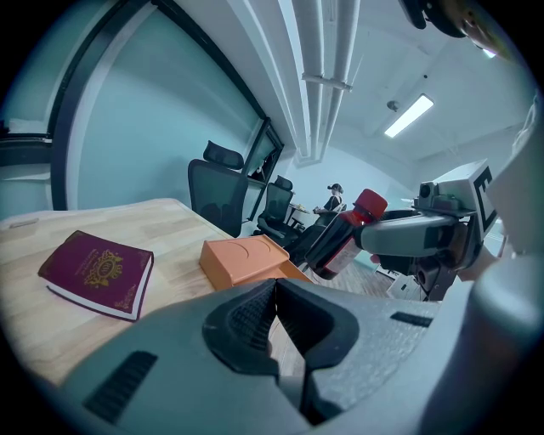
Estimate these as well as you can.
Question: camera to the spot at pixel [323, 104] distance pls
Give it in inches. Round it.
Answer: approximately 46 inches

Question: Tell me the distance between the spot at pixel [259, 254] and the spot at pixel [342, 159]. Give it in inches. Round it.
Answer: approximately 134 inches

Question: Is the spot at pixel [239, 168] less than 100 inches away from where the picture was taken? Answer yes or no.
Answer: yes

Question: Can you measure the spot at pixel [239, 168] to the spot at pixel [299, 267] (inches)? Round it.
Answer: approximately 39 inches

